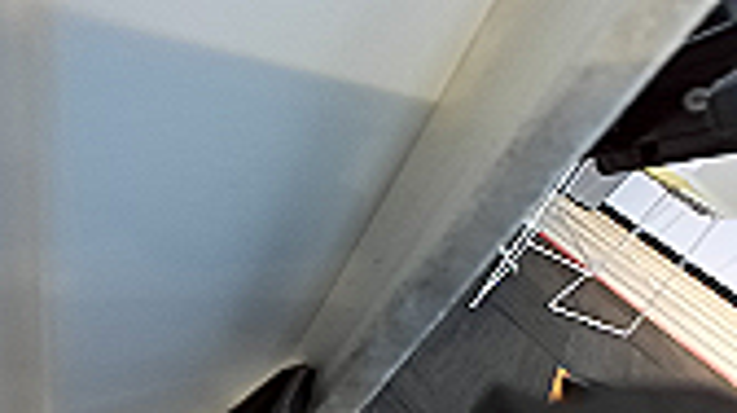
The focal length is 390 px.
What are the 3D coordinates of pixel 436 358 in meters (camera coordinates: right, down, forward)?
(0.271, 0.521, 1.456)

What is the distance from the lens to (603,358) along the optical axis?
187.9cm

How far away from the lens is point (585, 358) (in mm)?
1821

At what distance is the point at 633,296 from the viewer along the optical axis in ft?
8.059

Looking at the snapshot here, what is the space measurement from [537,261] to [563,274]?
19.5 centimetres

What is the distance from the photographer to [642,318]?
2.333m

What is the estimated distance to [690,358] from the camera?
2.219 m

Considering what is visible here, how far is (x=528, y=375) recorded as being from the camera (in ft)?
5.200

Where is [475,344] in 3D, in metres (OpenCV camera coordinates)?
(0.457, 0.517, 1.592)

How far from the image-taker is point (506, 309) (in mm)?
1847

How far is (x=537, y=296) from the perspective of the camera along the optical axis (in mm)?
2043

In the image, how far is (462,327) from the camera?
163.6 centimetres

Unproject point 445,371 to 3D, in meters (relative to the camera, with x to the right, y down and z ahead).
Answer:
(0.298, 0.559, 1.428)
